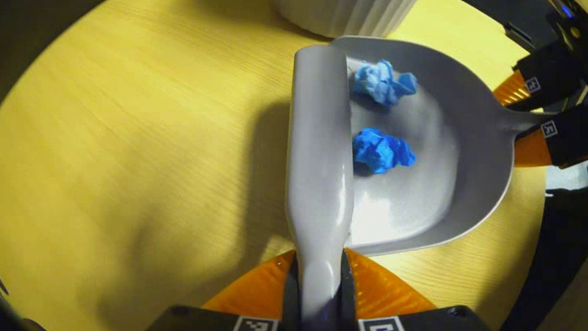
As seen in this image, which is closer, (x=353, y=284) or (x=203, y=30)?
(x=353, y=284)

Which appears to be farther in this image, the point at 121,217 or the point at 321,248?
the point at 121,217

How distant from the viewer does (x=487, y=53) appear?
315 millimetres

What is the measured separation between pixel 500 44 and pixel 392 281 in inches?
21.04

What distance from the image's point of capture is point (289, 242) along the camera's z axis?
0.21 meters

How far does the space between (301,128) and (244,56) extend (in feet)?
0.58

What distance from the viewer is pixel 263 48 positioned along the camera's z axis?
0.27 m

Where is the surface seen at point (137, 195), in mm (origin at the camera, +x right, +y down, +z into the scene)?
(-148, 36, 212)

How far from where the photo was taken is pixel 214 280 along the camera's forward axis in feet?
0.66

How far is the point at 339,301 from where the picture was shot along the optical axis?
0.11 metres

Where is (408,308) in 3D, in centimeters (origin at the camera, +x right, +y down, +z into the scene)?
(4.4, 6.9, 8.4)

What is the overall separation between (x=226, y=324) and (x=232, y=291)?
32 mm

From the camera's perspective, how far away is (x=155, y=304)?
0.19m

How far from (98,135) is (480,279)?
44.7 centimetres

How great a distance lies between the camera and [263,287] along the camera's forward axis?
4.38 inches

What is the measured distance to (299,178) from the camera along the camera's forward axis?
0.13 meters

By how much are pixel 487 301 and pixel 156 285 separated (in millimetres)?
349

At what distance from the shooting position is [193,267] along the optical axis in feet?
0.67

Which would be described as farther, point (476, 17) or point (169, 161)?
point (476, 17)

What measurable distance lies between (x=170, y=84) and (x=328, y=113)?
0.19m

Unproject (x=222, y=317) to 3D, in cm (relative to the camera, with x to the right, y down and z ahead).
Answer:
(-2.8, 6.5, 7.9)

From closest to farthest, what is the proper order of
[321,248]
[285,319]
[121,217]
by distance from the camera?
[285,319], [321,248], [121,217]

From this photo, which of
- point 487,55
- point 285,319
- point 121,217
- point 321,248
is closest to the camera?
point 285,319
